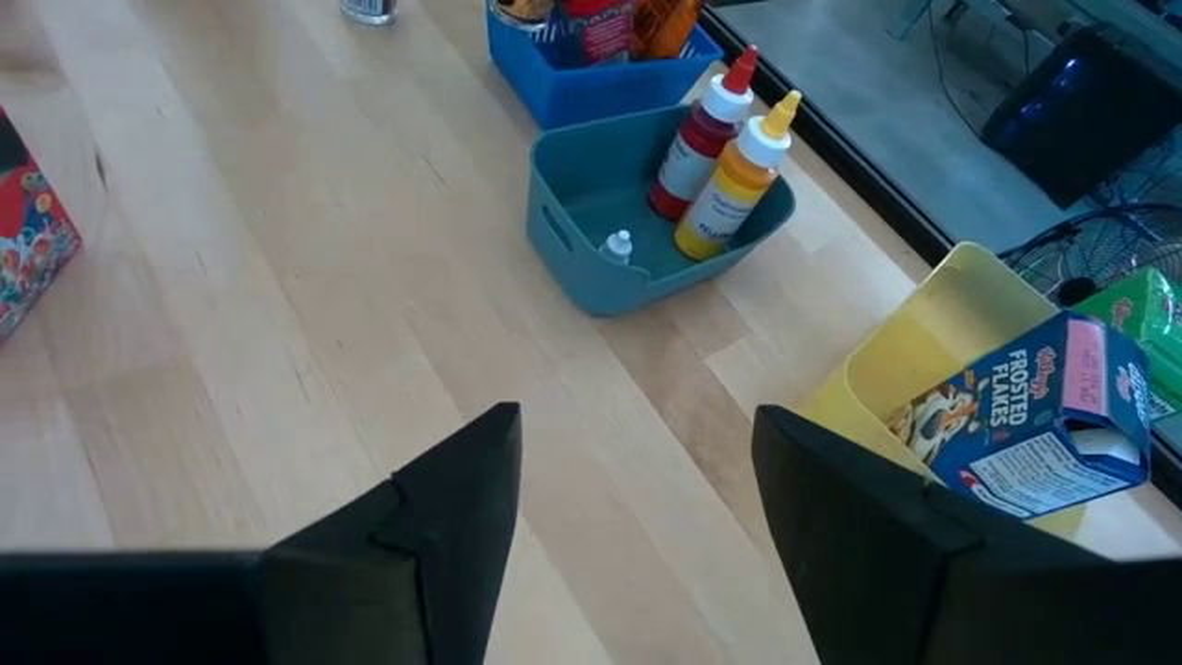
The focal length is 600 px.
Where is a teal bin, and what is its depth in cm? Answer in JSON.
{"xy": [597, 157], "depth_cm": 37.1}
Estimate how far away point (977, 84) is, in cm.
271.7
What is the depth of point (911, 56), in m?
2.744
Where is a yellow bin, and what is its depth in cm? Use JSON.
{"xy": [974, 305], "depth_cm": 39.6}
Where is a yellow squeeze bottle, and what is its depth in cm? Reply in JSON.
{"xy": [745, 172], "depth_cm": 33.8}
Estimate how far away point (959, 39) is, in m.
2.784
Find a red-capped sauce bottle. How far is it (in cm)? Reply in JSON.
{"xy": [711, 122], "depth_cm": 35.1}
